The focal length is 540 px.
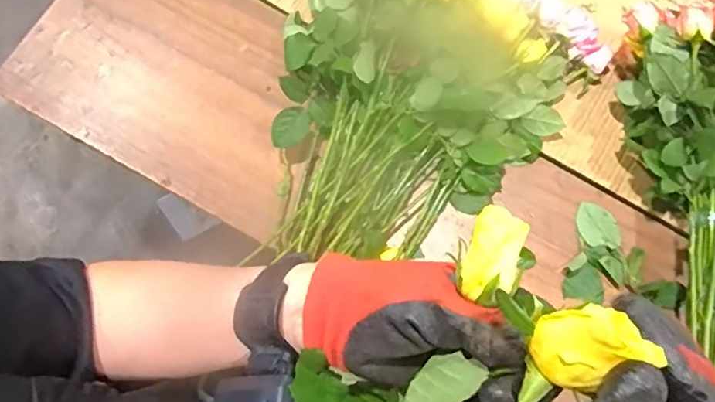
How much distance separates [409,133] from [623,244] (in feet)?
0.97

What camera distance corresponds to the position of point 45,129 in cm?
157.9

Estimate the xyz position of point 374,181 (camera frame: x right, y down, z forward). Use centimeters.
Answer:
(2.2, -2.5, 64.9)

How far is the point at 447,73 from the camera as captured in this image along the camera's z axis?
0.63 metres

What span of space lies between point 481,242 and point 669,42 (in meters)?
0.50

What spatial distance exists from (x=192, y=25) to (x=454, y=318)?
66.1cm

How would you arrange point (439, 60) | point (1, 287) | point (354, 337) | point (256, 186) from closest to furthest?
1. point (354, 337)
2. point (1, 287)
3. point (439, 60)
4. point (256, 186)

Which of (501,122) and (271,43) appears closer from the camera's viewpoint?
(501,122)

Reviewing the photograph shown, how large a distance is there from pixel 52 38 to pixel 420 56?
0.53 metres

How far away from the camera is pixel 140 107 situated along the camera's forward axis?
2.468 ft

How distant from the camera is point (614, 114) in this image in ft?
2.24

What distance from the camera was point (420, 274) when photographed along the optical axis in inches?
11.12

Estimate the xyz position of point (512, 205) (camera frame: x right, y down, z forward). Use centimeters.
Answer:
(19.6, 0.4, 66.6)

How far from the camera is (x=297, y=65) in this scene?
68.2cm

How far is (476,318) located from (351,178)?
0.41 m

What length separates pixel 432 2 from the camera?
2.143 feet

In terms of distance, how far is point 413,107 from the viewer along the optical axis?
631mm

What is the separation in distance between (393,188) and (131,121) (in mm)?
379

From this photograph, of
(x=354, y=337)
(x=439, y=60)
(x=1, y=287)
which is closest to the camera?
(x=354, y=337)

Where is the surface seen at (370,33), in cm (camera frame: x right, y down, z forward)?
(1.8, -20.7, 65.5)

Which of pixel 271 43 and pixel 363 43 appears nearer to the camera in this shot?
pixel 363 43

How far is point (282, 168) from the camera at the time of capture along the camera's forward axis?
0.70 metres

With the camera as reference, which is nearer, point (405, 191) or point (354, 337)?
point (354, 337)
